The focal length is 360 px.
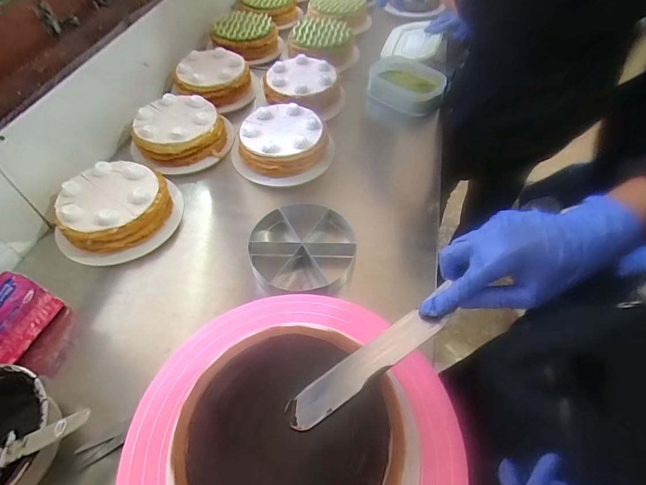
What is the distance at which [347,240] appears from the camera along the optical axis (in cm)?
60.9

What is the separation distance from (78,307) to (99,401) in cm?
14.8

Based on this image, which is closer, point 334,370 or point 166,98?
point 334,370

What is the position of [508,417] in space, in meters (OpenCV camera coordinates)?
(0.202, 0.191, 0.393)

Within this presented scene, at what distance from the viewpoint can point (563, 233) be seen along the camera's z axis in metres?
0.289

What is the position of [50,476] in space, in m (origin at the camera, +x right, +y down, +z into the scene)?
(-0.332, 0.286, 0.440)

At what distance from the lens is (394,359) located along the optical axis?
0.984ft

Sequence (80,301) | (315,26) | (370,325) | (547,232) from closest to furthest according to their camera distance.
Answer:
1. (547,232)
2. (370,325)
3. (80,301)
4. (315,26)

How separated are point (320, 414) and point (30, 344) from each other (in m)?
0.464

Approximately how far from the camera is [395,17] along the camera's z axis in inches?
40.27

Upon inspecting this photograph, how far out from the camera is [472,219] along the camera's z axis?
102.7 cm

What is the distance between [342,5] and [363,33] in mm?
102

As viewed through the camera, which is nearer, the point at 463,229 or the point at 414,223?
the point at 414,223

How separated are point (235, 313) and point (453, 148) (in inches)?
24.13

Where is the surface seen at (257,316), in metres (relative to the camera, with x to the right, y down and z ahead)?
(-0.071, 0.080, 0.390)

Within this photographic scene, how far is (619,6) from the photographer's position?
1.797 feet

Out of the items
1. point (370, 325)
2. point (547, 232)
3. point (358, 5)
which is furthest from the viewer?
point (358, 5)

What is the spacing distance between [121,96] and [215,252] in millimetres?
440

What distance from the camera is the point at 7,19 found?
550 millimetres

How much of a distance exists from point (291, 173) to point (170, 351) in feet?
1.213

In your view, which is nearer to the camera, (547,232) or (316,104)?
(547,232)

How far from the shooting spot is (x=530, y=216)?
1.023ft

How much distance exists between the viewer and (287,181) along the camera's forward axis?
0.689 m
